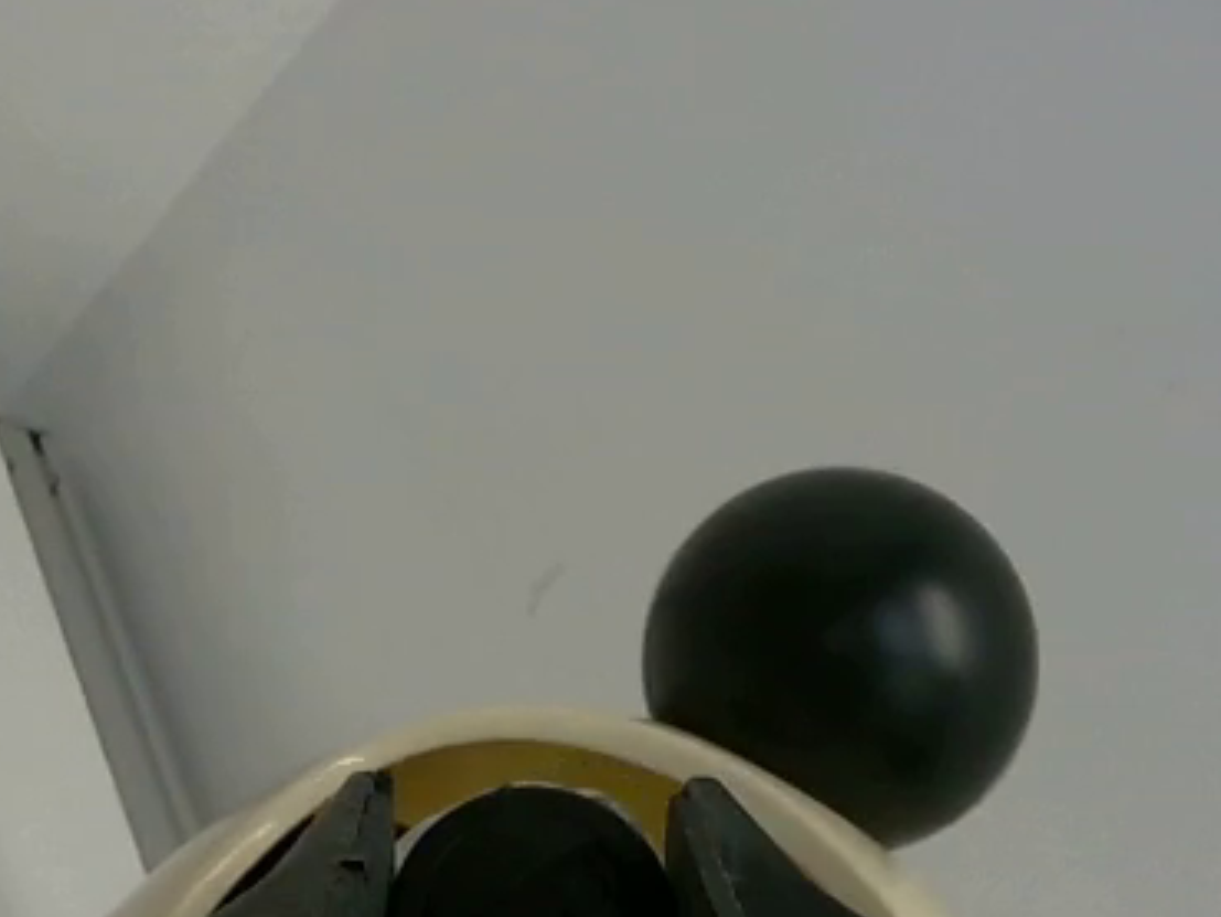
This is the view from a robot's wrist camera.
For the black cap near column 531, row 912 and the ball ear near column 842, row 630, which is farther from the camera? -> ball ear
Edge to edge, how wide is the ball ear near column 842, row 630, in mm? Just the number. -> 69
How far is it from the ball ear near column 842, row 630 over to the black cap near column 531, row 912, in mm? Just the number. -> 108
